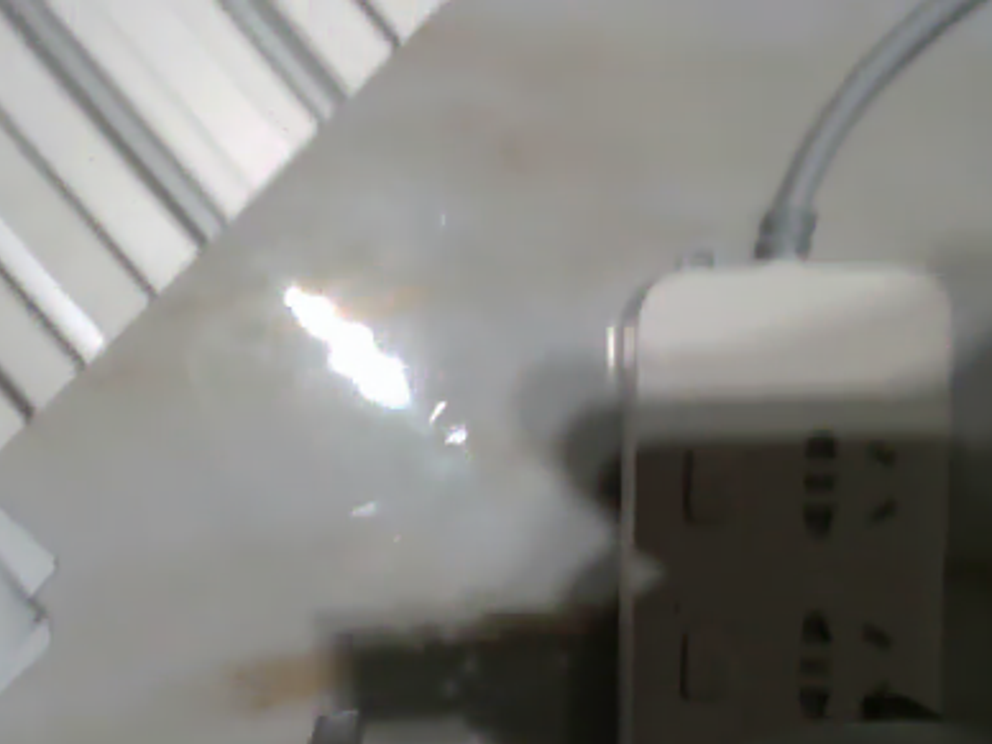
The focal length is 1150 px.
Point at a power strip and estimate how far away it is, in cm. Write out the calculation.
Pixel: (788, 354)
Edge pixels: (627, 521), (944, 521)
Size in the image = 944 - 627 = 317 px
True size ≈ 7.5 cm
Depth = focal length · true size / size in the image = 1150 · 7.5 / 317 = 27.2 cm
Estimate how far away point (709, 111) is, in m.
0.303
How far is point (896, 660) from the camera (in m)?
0.278
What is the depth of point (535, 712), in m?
0.312
